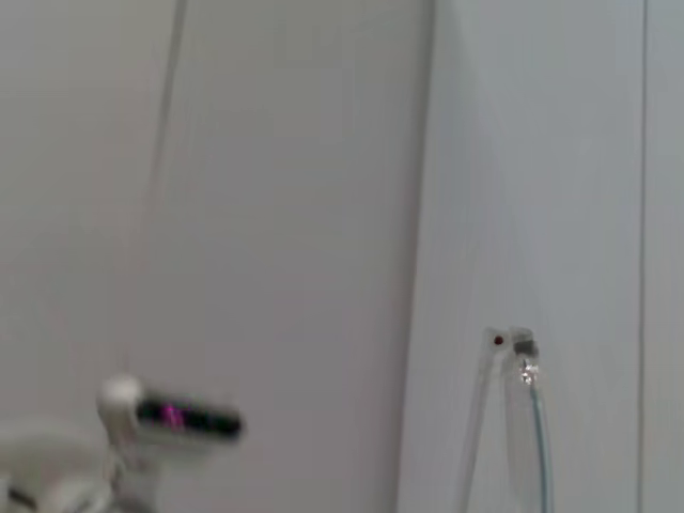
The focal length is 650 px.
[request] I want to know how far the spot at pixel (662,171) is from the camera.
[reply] about 60.7 centimeters
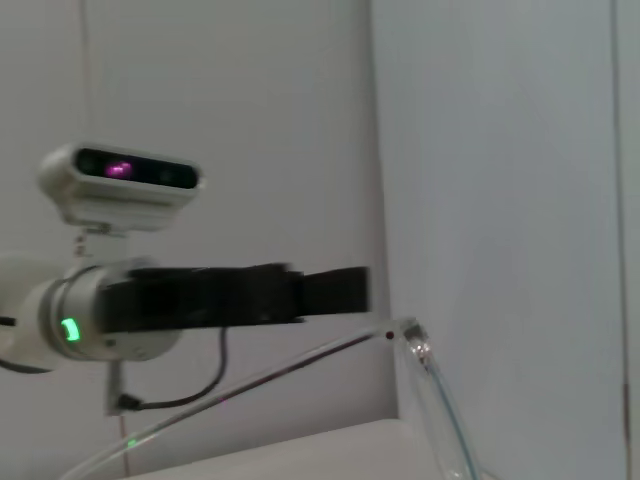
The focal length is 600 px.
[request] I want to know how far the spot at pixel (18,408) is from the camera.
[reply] about 69.7 centimeters
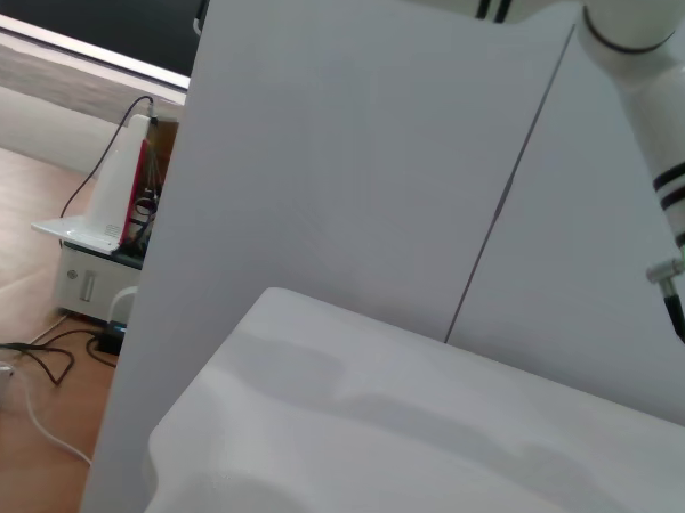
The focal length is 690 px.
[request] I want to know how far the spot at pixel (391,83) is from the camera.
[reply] about 75.1 centimeters
